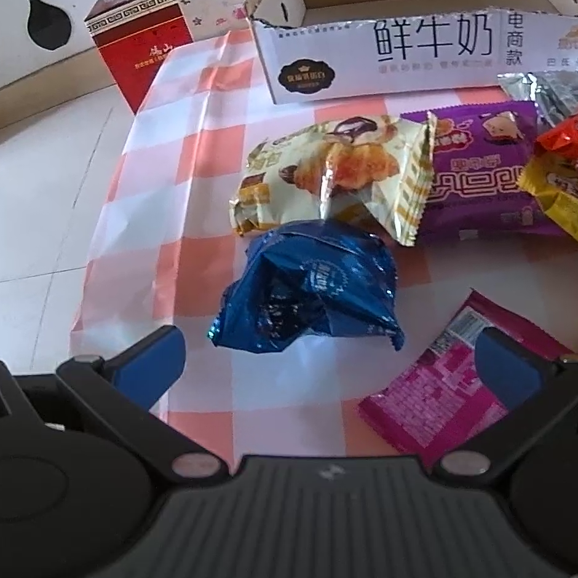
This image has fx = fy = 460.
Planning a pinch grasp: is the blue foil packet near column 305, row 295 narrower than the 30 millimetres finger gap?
No

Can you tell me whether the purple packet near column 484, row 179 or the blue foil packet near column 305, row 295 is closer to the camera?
Closer: the blue foil packet

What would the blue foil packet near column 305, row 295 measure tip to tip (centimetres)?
around 7.7 centimetres

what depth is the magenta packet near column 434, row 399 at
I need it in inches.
Somewhere near 7.5 inches.

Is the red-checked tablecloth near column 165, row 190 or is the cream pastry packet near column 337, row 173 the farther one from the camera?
The red-checked tablecloth is further away.

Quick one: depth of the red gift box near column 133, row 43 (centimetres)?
Looks like 66.7 centimetres.

